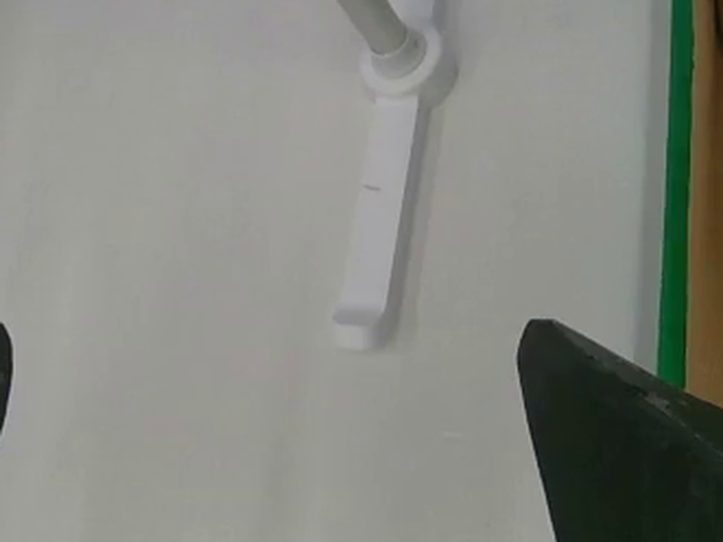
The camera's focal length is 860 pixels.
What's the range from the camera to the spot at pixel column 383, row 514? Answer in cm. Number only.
46.5
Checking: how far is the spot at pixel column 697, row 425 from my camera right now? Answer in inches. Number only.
4.0
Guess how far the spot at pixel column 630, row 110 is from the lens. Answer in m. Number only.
0.493
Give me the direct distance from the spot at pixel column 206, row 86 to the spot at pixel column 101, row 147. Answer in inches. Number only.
3.7
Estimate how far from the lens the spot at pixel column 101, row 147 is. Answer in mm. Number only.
624
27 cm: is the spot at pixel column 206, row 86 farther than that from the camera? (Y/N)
Y.
